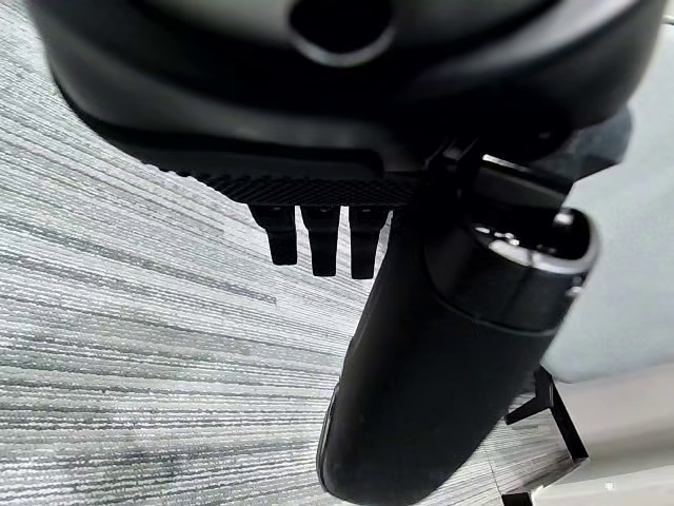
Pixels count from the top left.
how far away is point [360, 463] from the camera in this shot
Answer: 9.2 cm.
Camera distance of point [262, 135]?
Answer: 5.7 cm.
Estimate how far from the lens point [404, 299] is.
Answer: 7.0 cm.
